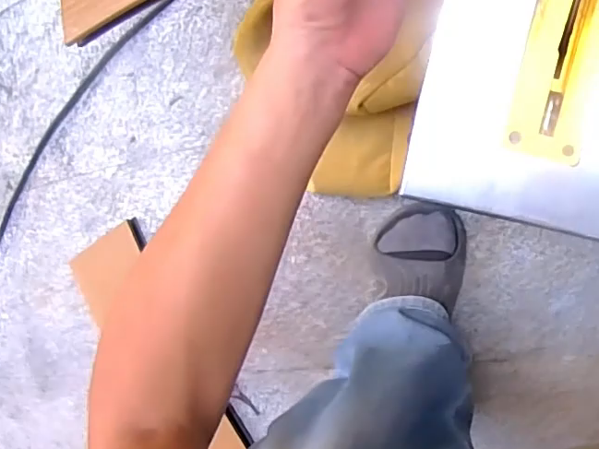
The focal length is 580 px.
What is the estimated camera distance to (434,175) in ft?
1.188

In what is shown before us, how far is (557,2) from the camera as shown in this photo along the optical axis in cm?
31.6

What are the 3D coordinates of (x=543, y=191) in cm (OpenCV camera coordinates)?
(15.1, -2.4, 33.8)

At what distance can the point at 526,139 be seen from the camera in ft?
1.106

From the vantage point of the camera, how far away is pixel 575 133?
0.326 metres

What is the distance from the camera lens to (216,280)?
0.345m

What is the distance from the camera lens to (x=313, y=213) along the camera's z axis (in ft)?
2.312

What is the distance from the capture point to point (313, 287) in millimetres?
729

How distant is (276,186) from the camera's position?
13.88 inches

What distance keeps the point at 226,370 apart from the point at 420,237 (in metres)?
0.325

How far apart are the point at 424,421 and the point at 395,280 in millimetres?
219

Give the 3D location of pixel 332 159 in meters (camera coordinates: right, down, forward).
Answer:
(0.036, -0.076, 0.679)

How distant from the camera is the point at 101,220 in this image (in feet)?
2.758

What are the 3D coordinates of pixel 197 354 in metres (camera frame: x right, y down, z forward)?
(-0.065, 0.075, 0.344)

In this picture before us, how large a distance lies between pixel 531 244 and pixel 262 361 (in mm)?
391
